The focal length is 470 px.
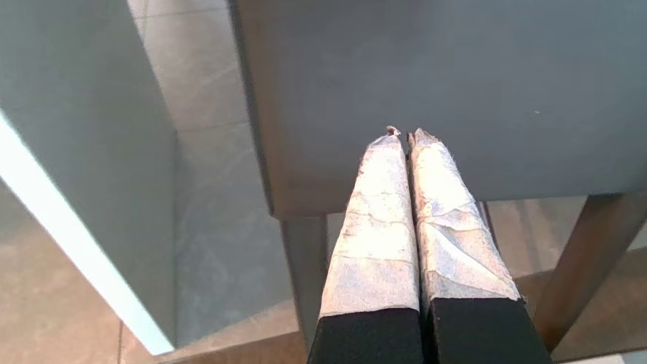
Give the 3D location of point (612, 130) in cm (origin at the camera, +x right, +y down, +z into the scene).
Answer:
(22.5, -4.0, 35.3)

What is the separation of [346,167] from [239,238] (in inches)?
28.65

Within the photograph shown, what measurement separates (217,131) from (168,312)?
52.9 centimetres

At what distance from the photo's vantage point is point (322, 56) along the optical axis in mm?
287

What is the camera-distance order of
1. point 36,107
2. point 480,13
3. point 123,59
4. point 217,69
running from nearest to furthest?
point 480,13 → point 36,107 → point 123,59 → point 217,69

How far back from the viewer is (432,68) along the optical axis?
0.976 feet

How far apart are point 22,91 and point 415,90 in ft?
1.31

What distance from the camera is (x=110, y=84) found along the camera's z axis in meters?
0.78

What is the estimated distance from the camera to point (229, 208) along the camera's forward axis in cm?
110.6

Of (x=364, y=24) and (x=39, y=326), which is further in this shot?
(x=39, y=326)

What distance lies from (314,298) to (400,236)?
0.45 meters

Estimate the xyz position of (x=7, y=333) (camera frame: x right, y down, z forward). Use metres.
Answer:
(-0.586, 0.283, 0.935)

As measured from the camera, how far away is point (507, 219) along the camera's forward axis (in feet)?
3.45

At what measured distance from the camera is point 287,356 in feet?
2.89

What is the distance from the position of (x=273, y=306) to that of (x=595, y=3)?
0.80m

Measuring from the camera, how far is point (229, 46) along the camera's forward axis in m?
1.52

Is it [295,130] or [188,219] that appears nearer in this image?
[295,130]

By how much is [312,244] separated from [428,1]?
24.8cm

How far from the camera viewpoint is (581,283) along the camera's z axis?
554 mm

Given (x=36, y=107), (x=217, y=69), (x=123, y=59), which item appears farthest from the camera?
(x=217, y=69)

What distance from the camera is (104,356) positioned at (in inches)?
35.31

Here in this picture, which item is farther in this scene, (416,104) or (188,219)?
(188,219)

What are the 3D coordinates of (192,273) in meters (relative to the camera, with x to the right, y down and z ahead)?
(-0.266, 0.187, 1.003)
